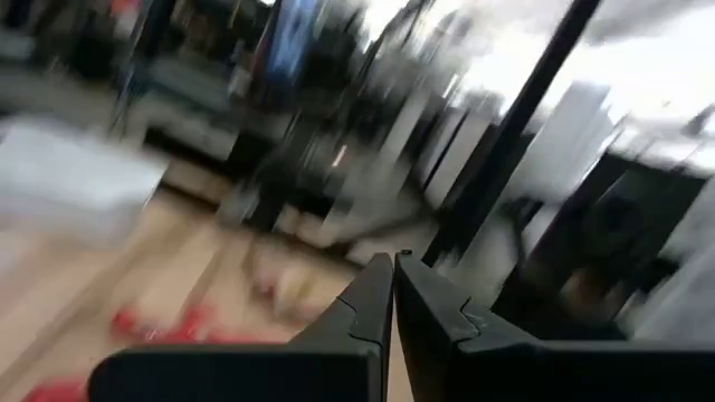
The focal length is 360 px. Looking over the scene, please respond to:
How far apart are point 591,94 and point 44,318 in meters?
3.673

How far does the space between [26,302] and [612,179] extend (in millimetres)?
3073

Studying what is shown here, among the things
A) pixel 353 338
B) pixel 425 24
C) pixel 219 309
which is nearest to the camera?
pixel 353 338

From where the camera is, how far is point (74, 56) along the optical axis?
3.614m

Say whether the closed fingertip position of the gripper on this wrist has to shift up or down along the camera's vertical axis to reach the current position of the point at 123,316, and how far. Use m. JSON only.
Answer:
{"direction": "down", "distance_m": 0.104}

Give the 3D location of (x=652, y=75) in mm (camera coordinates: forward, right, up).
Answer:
(2784, 2276, 1005)

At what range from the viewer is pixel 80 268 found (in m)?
0.427

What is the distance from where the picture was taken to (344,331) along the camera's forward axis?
0.062m

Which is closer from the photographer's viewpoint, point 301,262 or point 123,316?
point 123,316

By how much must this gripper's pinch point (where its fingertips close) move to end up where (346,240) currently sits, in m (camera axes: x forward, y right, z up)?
(0.677, -0.040, -0.059)

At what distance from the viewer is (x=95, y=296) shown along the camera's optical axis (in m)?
0.400

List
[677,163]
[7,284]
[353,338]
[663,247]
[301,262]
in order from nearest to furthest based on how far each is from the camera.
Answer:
1. [353,338]
2. [7,284]
3. [301,262]
4. [663,247]
5. [677,163]

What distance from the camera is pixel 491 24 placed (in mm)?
3475

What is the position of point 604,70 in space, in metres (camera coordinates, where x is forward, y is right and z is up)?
(2.945, 2.010, 1.099)

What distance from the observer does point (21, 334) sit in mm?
324

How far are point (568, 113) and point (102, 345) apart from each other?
3.579 m

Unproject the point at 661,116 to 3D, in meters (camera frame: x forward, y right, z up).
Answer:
(2.702, 2.276, 0.664)

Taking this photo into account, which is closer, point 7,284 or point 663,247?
point 7,284

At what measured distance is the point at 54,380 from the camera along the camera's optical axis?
0.995ft

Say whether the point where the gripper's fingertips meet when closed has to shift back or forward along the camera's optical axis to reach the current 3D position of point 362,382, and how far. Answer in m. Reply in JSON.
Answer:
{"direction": "back", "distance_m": 0.073}

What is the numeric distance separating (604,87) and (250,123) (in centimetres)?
312.7

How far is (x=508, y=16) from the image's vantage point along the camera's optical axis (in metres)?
3.348

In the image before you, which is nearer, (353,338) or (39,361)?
(353,338)

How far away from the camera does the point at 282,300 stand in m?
0.561

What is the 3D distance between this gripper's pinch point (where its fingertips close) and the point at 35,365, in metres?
0.369

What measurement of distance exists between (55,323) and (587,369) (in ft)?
1.508

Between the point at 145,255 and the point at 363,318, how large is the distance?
1.753 feet
